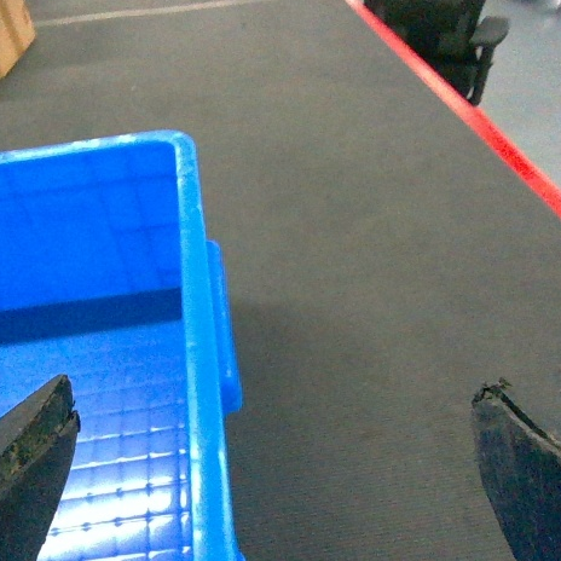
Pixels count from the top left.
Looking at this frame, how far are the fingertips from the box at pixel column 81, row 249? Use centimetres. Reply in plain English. It measures 35.0 cm.
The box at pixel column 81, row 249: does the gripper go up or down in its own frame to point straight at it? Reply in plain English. It's down in the gripper's frame.
